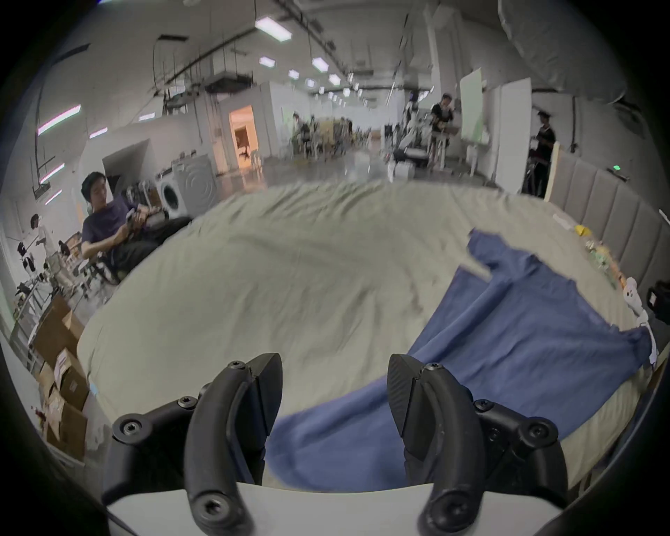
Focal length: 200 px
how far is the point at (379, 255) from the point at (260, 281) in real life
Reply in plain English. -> Somewhere around 249 mm.
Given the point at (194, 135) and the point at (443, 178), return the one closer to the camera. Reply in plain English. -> It's the point at (443, 178).
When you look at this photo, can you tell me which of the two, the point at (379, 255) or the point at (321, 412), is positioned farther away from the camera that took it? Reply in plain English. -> The point at (379, 255) is the farther one.
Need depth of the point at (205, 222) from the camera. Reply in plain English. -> Estimated at 723 mm.
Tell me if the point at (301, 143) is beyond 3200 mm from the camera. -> yes
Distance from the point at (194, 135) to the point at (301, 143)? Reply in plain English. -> I get 3932 mm.
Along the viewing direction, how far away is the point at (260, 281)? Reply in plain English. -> Close to 377 mm.
